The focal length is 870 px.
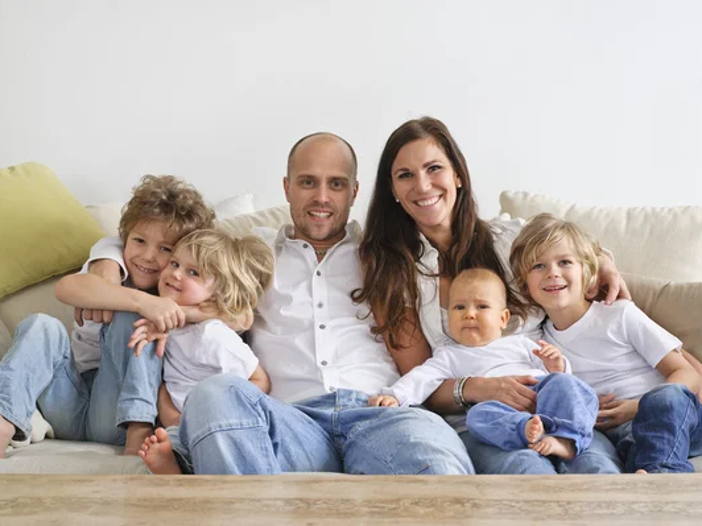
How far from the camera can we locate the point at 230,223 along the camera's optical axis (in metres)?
2.60

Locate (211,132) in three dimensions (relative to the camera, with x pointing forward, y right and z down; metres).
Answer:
(3.00, -0.48, -0.45)

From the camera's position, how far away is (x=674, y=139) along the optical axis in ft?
9.97

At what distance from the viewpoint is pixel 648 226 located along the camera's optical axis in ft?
8.17

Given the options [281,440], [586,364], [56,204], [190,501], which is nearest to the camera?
[190,501]

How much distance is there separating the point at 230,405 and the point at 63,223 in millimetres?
1060

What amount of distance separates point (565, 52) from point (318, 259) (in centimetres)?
130

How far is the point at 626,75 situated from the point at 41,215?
1.99m

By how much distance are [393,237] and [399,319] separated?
0.83 feet

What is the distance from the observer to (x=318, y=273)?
225cm

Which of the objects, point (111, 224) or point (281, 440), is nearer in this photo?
point (281, 440)

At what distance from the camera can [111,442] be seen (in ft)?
6.79

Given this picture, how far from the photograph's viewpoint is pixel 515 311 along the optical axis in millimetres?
2171

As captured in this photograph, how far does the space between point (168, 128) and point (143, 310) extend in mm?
1112

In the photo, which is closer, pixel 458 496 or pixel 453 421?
pixel 458 496

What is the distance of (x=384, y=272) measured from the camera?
7.21ft

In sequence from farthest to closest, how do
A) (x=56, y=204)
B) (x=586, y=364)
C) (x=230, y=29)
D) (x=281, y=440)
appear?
1. (x=230, y=29)
2. (x=56, y=204)
3. (x=586, y=364)
4. (x=281, y=440)

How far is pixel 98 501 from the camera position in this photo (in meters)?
1.24

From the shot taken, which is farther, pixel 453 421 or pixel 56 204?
pixel 56 204

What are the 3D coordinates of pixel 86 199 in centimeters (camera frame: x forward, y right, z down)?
(302, -92, -22)

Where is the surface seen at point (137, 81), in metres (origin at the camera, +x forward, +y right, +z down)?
(2.97, -0.73, -0.62)

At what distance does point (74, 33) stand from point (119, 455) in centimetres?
162

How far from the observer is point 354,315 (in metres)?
2.22
